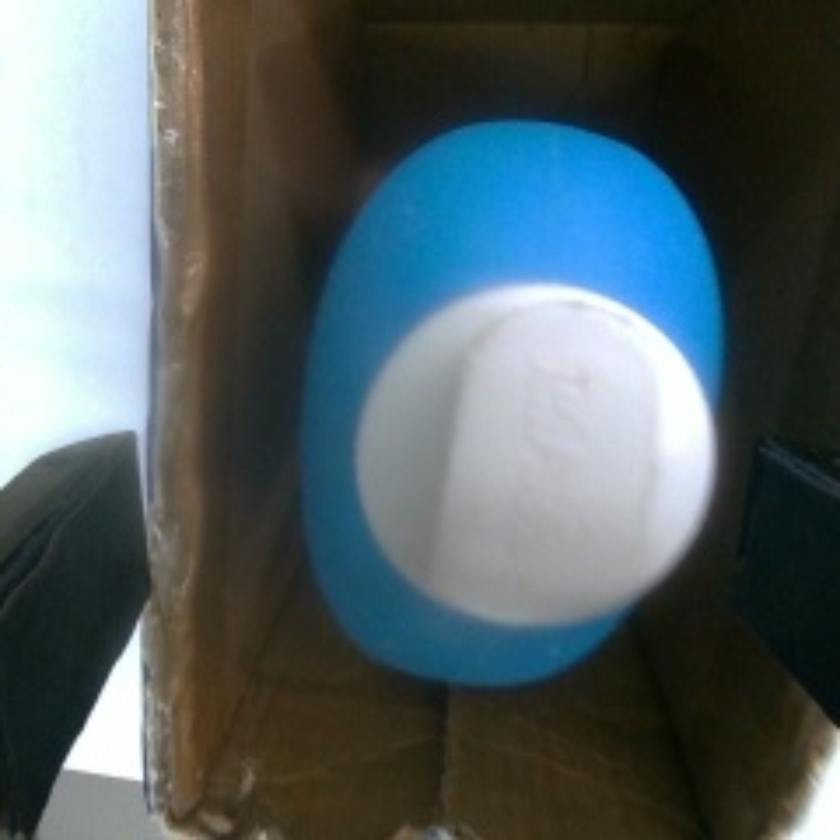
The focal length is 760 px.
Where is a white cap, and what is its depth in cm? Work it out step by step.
Location: (537, 442)
Opposite edges: (358, 455), (712, 455)
Apparent size = 712 - 358 = 354 px
Real size ≈ 4.1 cm
Distance from the camera = focal length × real size / apparent size = 760 × 4.1 / 354 = 8.8 cm
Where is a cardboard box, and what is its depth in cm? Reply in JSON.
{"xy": [820, 113], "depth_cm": 12.3}
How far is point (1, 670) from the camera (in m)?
0.065
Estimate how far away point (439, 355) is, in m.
0.087
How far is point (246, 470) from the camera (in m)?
0.136
